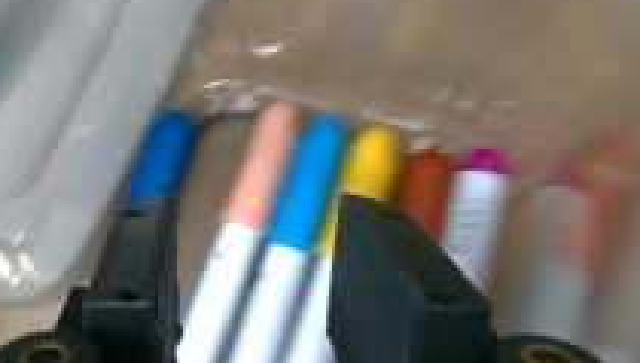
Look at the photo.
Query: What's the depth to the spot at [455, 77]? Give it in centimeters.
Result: That's 25.4 centimeters.
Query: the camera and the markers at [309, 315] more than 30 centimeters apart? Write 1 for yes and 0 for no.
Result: 0
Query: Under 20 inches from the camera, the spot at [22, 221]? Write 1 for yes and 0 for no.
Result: 1
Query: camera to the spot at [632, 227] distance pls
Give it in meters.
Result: Approximately 0.228 meters.
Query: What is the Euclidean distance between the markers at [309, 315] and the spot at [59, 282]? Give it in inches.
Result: It comes to 3.8 inches.
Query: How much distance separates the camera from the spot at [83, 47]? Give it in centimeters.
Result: That's 26.0 centimeters.
